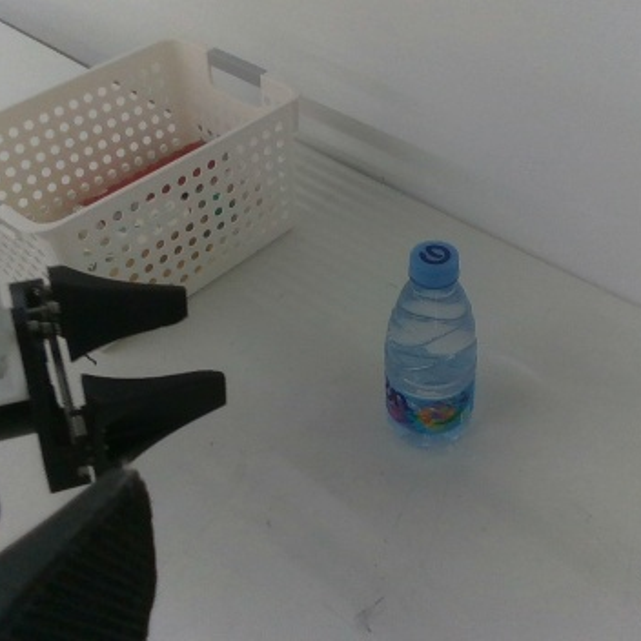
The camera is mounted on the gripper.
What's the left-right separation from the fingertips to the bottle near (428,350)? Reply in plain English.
Should be 3.7 centimeters to the right.
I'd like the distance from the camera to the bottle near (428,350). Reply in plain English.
52.6 centimeters or so.
